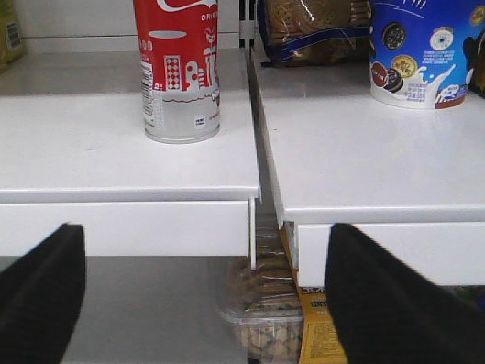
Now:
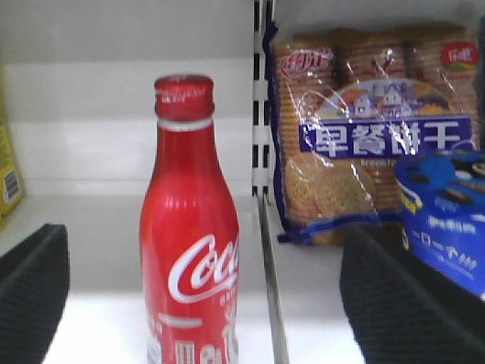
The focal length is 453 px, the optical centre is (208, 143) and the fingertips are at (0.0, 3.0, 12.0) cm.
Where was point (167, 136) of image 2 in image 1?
out of view
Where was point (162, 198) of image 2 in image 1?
out of view
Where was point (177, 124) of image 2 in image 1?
out of view
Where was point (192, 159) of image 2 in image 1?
out of view
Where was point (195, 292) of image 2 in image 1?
[179, 3]
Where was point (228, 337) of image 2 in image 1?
[209, 60]
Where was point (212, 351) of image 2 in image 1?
[195, 67]
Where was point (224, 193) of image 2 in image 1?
out of view
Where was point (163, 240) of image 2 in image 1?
out of view
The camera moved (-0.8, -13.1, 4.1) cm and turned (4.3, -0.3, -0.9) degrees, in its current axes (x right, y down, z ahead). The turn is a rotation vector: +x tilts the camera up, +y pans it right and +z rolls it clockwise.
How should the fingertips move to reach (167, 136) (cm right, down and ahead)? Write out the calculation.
Same point in image 1: out of view, so can't triangulate
Depth by eye ≈ 20.7 cm
Right of the camera = (x - centre x) · depth / focal length = (167 - 208) · 20.7 / 453 = -1.9 cm
Down from the camera = (y - centre y) · depth / focal length = (136 - 143) · 20.7 / 453 = -0.3 cm
From the fingertips = (right, down, depth) - fingertips = (-1.9, -0.3, 20.7) - (0.0, 3.0, 12.0) = (-1.9, -3.3, 8.7) cm
Between the fingers? no
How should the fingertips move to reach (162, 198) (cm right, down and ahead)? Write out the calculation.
Same point in image 1: out of view, so can't triangulate
Depth by eye ≈ 21.5 cm
Right of the camera = (x - centre x) · depth / focal length = (162 - 208) · 21.5 / 453 = -2.2 cm
Down from the camera = (y - centre y) · depth / focal length = (198 - 143) · 21.5 / 453 = 2.6 cm
From the fingertips = (right, down, depth) - fingertips = (-2.2, 2.6, 21.5) - (0.0, 3.0, 12.0) = (-2.2, -0.4, 9.5) cm
Between the fingers? no
